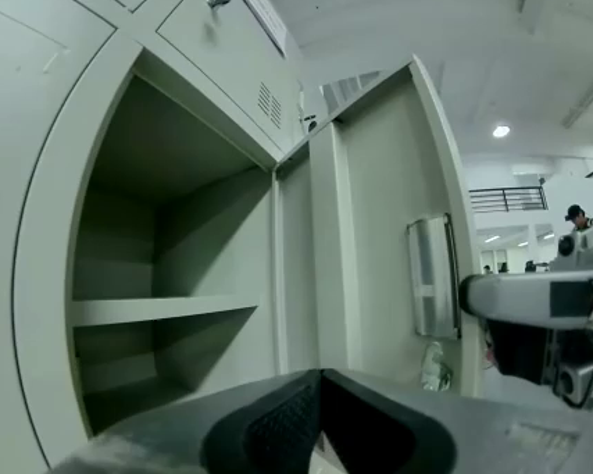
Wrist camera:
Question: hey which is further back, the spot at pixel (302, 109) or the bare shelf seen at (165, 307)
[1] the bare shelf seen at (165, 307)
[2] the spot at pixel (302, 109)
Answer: 2

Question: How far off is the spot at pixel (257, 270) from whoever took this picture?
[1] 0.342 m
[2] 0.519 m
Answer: 1

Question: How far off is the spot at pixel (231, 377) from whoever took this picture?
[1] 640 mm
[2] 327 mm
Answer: 2

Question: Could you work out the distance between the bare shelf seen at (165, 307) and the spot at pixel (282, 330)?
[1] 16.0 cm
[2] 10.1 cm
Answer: 1

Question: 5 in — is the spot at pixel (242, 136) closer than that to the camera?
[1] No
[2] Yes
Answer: 1

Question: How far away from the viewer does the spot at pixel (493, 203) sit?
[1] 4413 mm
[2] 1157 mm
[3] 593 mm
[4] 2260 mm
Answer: 1

